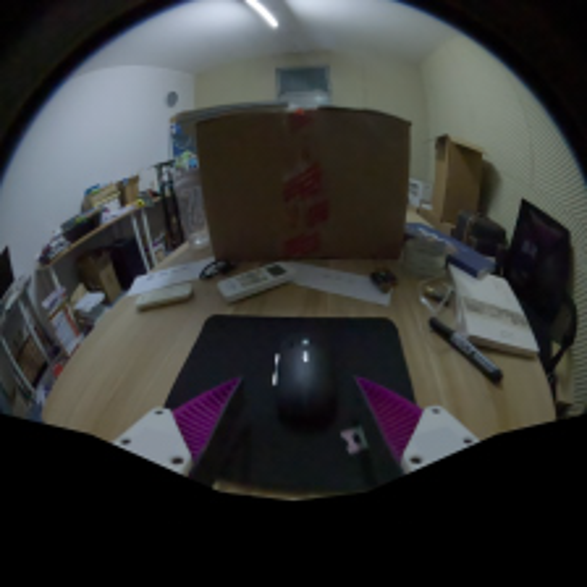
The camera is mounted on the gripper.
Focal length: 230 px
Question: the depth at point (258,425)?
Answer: 7.2 in

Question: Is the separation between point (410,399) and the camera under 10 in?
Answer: yes

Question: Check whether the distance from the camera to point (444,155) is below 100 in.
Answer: yes

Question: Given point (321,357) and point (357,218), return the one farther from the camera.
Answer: point (357,218)

